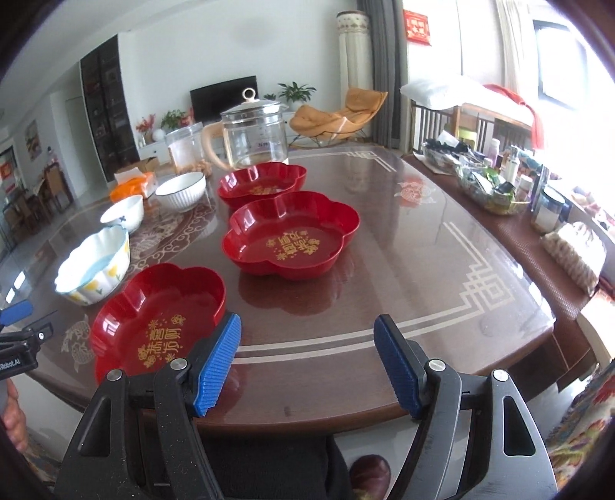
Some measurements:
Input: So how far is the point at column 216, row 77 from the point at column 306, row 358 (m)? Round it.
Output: I get 3.19 m.
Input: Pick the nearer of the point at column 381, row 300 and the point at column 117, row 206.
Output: That would be the point at column 381, row 300.
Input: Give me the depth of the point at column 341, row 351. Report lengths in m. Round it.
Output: 0.21 m from the camera.
